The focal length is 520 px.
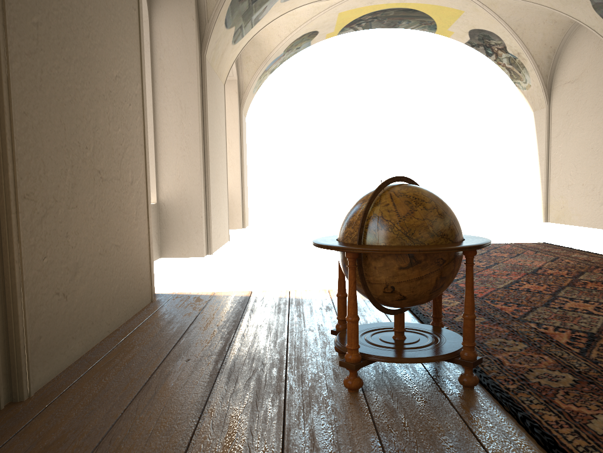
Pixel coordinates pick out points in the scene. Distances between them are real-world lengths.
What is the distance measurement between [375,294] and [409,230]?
0.52 m

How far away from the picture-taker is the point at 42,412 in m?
3.27

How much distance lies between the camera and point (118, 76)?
5.45 meters

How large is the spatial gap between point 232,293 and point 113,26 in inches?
137

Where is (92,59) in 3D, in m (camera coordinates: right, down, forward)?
(-1.90, -1.62, 4.76)

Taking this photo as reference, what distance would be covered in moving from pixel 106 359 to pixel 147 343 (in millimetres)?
483

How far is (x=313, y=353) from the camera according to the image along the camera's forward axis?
437cm

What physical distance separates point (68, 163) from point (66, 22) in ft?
3.74

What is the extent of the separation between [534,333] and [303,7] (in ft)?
46.5

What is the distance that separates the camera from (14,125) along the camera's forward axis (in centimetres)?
337

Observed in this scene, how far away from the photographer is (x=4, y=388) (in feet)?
11.1

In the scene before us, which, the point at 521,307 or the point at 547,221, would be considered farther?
the point at 547,221

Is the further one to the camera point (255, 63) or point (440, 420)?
point (255, 63)

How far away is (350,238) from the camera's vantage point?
3.60 m

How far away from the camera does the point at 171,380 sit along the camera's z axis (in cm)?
377

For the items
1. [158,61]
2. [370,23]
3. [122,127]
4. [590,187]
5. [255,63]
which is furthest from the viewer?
[370,23]

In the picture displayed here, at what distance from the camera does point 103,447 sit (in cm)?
279

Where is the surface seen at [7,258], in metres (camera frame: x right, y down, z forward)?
(-1.89, 0.14, 3.35)

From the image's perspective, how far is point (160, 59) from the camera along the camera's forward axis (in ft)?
34.5

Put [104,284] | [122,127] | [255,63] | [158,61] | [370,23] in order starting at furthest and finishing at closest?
1. [370,23]
2. [255,63]
3. [158,61]
4. [122,127]
5. [104,284]

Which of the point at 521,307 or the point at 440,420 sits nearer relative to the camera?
the point at 440,420

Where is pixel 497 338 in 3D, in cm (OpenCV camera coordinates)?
(172, 89, 458)

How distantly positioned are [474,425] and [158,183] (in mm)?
8954
